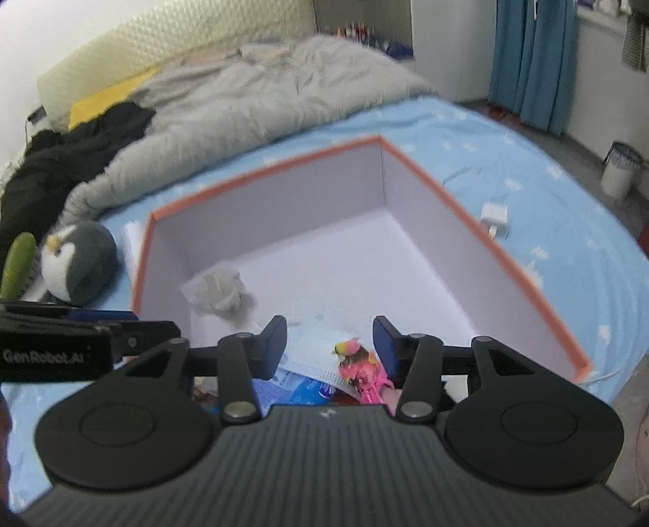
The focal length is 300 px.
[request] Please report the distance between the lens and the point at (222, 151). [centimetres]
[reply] 54.9 centimetres
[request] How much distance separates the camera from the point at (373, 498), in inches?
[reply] 1.3 inches
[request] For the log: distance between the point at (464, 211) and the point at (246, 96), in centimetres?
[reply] 66.7 centimetres
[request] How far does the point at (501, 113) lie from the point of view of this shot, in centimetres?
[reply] 174.7 centimetres
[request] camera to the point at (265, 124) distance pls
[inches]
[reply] 22.0 inches
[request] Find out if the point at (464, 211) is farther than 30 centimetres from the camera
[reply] No
